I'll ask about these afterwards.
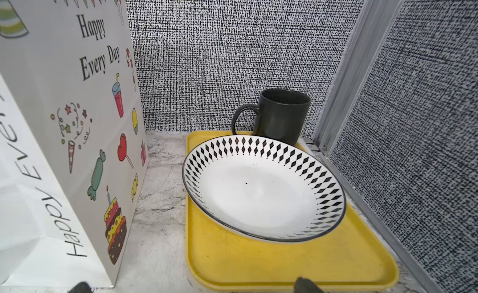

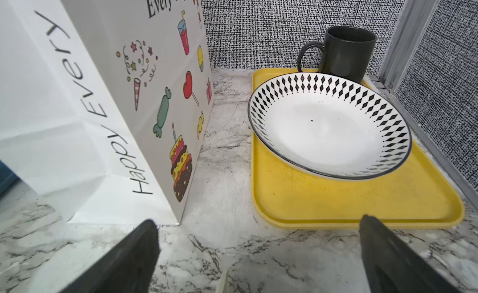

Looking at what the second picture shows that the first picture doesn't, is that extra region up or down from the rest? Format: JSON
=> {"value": "down"}
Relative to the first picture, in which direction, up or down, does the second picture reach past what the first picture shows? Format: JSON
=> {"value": "down"}
